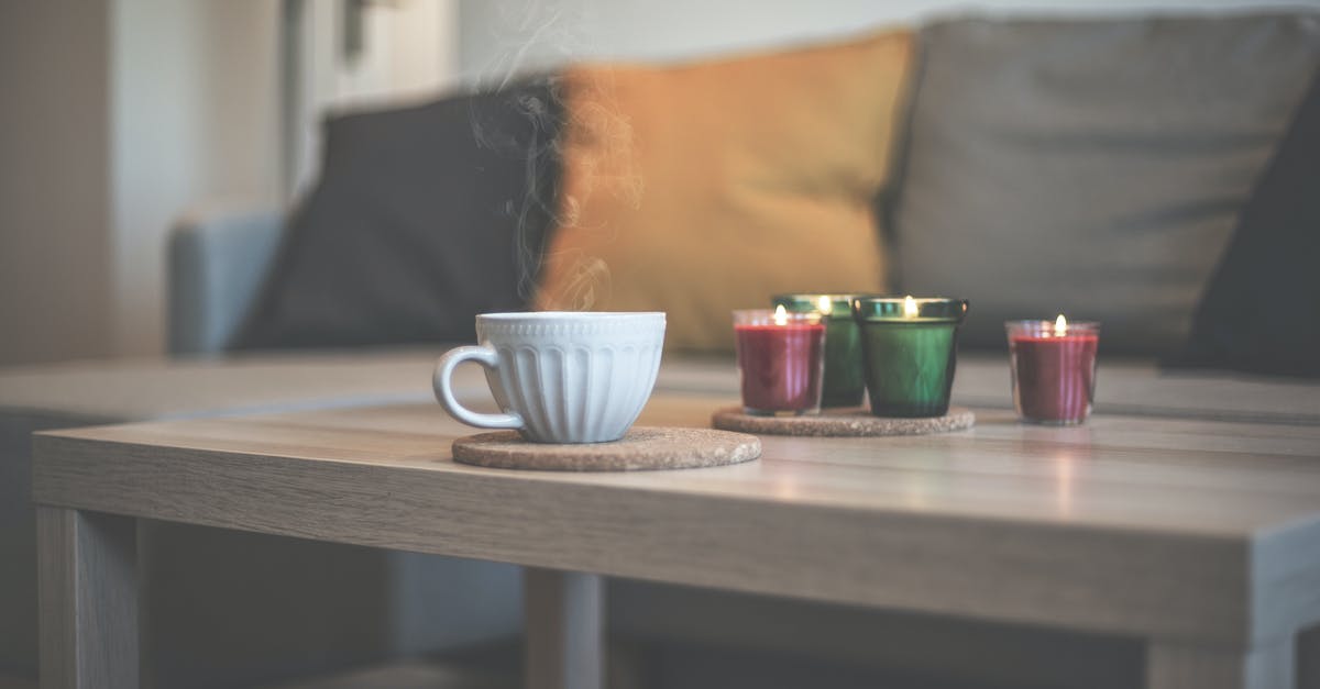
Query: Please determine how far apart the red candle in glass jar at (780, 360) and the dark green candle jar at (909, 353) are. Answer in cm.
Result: 9
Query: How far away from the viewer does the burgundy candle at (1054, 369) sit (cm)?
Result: 152
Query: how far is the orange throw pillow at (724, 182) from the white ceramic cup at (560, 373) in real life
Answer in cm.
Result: 122
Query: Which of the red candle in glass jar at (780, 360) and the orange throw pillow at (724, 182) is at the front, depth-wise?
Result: red candle in glass jar
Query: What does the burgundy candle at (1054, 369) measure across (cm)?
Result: 6
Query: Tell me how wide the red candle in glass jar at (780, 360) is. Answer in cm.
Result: 6
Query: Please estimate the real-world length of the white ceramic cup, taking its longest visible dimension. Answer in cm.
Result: 14
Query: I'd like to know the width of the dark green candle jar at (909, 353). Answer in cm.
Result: 8
